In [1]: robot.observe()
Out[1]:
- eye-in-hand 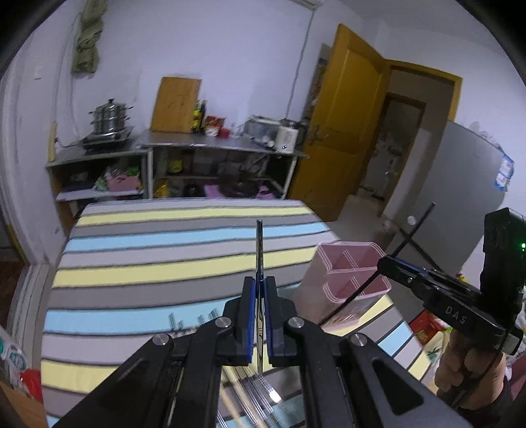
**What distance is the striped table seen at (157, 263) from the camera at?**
14.9 inches

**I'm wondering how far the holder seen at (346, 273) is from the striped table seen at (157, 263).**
14.2 inches

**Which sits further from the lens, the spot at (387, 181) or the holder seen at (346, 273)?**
the spot at (387, 181)

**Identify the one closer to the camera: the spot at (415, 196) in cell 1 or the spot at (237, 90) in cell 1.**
the spot at (237, 90) in cell 1

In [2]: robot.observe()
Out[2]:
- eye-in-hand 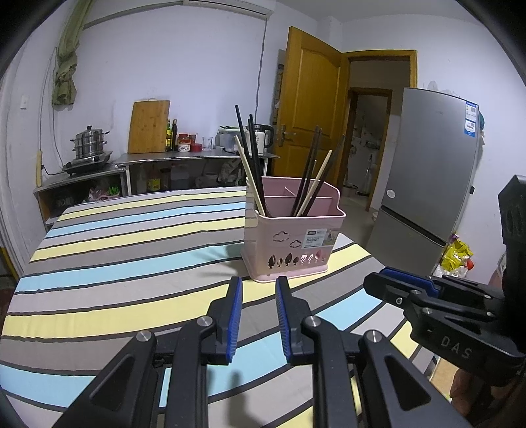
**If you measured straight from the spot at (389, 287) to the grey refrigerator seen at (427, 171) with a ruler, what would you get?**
42.8 inches

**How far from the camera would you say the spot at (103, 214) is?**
17.6 inches

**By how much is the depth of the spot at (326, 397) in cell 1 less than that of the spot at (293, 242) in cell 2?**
10.1 inches

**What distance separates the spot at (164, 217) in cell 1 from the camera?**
20.0 inches

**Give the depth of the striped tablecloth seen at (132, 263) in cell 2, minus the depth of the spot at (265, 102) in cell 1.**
-47.2 inches

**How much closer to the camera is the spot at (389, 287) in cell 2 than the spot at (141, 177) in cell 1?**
37.5 inches

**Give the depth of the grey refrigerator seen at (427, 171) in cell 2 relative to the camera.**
30.3 inches

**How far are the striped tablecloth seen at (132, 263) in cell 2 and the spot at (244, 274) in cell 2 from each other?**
8.0 inches

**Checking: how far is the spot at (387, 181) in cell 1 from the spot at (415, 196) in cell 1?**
54.3 inches

